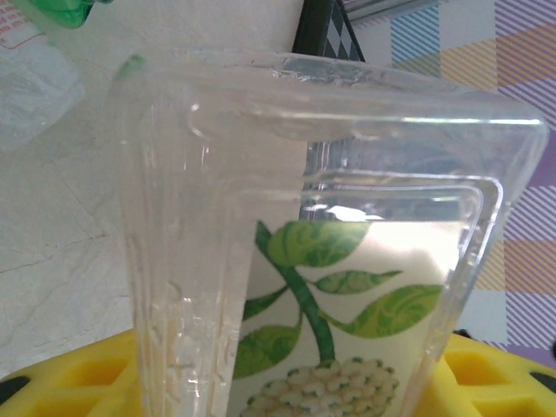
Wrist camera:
- Work out how far the leaf-printed label at pixel (330, 347) is from point (89, 228). Reply in plain English.
- The leaf-printed label at pixel (330, 347) and point (89, 228) are 21.3 cm apart.
- What's the distance from my viewpoint to the leaf-printed label at pixel (330, 347)? Reply in plain English.
- In camera coordinates, the leaf-printed label at pixel (330, 347) has a depth of 6.1 cm.
- What's the depth to point (86, 292)? Reply in plain English.
- Looking through the camera, point (86, 292) is about 22.3 cm away.
- Where along the depth axis is point (57, 208), counting from the camera? Reply in plain English.
- The z-distance from the camera to point (57, 208) is 21.0 cm.
- How far apart are point (243, 125) and point (86, 292) in real space, point to point? Reply in plain English.
- Going straight from point (243, 125) to point (86, 292) covers 21.6 cm.
